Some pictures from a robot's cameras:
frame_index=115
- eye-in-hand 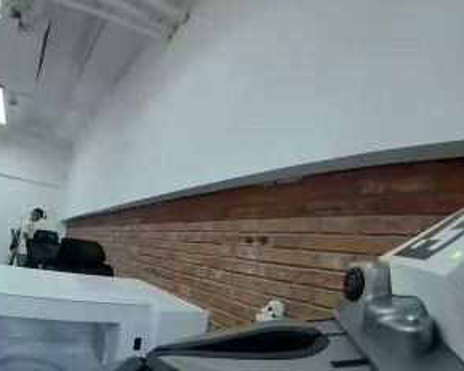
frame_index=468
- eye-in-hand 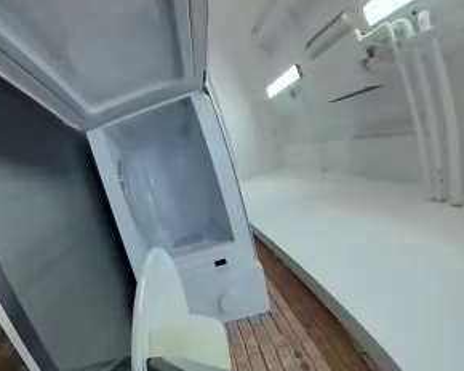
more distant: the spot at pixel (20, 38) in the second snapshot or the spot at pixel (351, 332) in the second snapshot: spot at pixel (351, 332) in the second snapshot
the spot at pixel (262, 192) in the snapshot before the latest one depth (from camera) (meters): 1.06
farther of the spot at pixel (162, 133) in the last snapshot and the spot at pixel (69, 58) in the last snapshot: spot at pixel (162, 133) in the last snapshot
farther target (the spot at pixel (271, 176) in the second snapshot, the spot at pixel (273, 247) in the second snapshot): spot at pixel (271, 176) in the second snapshot
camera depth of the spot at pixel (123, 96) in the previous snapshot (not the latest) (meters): 2.40
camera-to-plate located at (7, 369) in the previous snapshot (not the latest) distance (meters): 0.24
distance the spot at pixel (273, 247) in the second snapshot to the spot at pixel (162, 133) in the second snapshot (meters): 1.40
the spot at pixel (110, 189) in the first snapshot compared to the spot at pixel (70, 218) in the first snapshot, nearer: spot at pixel (110, 189) in the first snapshot
